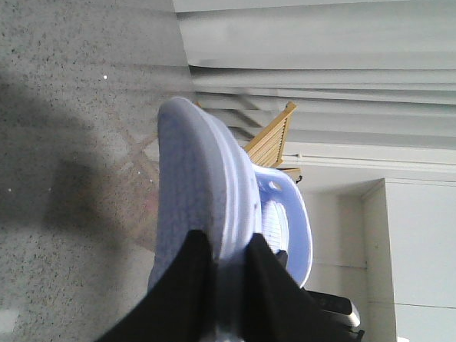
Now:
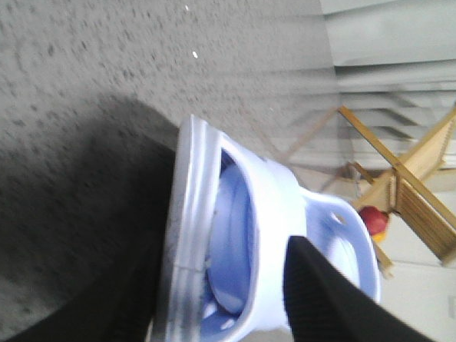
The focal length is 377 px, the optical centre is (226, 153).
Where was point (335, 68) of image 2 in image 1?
[189, 67]
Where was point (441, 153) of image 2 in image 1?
[279, 153]
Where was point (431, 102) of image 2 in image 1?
[271, 107]
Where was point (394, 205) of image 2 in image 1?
hidden
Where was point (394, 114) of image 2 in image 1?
[241, 115]
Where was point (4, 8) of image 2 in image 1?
out of view
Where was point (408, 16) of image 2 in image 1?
[248, 25]
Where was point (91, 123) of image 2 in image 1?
out of view
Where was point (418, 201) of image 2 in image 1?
hidden
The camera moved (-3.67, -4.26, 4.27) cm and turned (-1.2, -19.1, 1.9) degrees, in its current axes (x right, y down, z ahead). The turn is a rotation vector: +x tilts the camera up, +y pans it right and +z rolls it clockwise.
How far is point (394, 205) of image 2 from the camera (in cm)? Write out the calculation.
In image 1: hidden, so can't triangulate
Depth by eye: about 108.5 cm
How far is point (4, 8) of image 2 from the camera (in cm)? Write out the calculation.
In image 1: out of view, so can't triangulate
Depth by eye: about 12.3 cm
